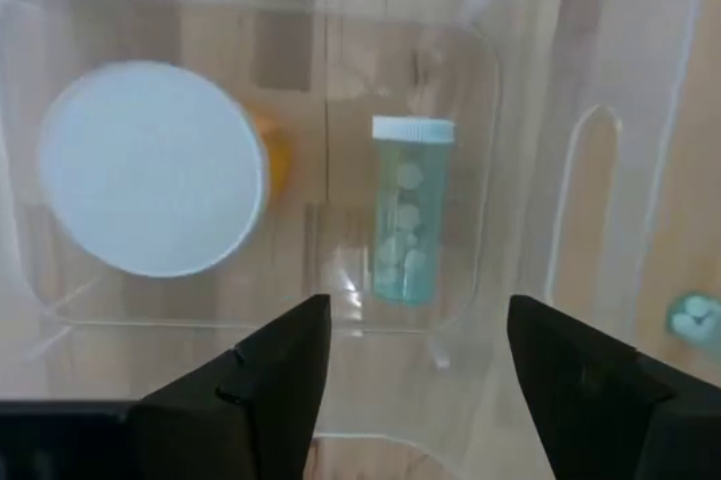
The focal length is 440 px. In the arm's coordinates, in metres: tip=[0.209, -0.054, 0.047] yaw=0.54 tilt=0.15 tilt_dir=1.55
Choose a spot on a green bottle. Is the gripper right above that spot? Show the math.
Green bottle: pixel (404, 208)
Spot straight below the gripper: (399, 249)
Gap right in the image ≈ 0.002 m
Gap up in the image ≈ 0.016 m
Image right, in the arm's axes = (cos(yaw), sin(yaw)) = (cos(0.54), sin(0.54)) = (0.858, 0.514)
Image up, in the arm's axes = (-sin(yaw), cos(yaw)) = (-0.514, 0.858)
Move = gap right * image right + gap up * image up = 0.002 * (0.858, 0.514) + 0.016 * (-0.514, 0.858) = (-0.007, 0.015) m
Goal = tip + move = (0.209, -0.054) + (-0.007, 0.015) = (0.202, -0.039) m
Length of the move = sqrt((-0.007)^2 + 0.015^2) = 0.017 m
Lined up (within 0.02 m)? 0.017 < 0.02, so yes
